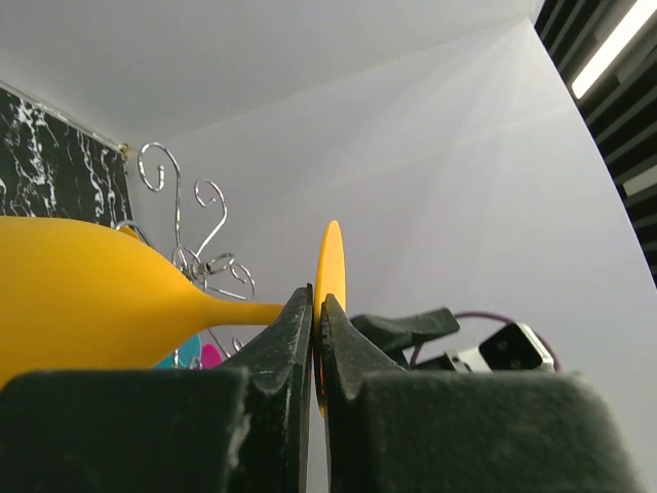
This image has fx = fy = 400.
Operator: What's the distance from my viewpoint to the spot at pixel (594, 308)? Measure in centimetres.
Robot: 69.9 cm
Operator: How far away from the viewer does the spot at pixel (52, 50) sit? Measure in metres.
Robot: 0.655 m
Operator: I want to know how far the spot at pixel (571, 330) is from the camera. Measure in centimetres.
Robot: 70.3 cm
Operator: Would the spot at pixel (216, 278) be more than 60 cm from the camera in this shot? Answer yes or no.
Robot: Yes
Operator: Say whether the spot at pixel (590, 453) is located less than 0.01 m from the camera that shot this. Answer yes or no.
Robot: No
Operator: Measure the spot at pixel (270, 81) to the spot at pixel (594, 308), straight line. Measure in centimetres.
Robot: 77.2 cm
